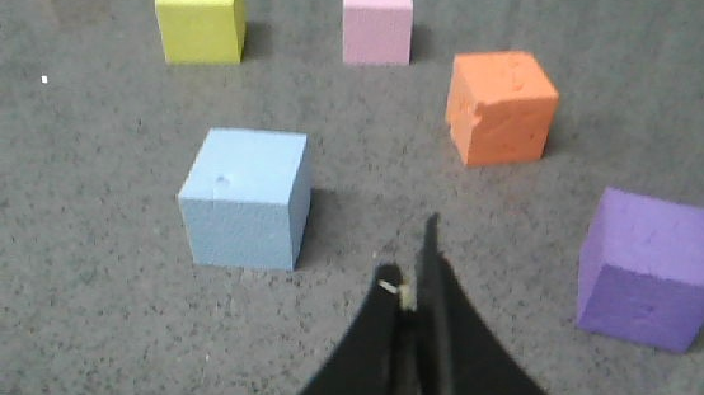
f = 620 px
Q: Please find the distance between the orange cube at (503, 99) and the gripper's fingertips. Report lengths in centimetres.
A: 32.0 cm
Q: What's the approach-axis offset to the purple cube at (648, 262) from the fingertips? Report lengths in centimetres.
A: 18.2 cm
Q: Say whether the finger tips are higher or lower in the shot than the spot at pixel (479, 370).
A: higher
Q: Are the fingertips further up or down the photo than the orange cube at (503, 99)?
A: down
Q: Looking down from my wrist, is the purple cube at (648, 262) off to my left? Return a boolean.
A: false
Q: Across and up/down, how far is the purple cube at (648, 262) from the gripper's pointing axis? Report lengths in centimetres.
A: 12.1 cm to the right and 10.1 cm down
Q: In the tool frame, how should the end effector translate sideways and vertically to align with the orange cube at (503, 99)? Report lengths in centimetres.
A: 6.3 cm to the right and 5.3 cm down
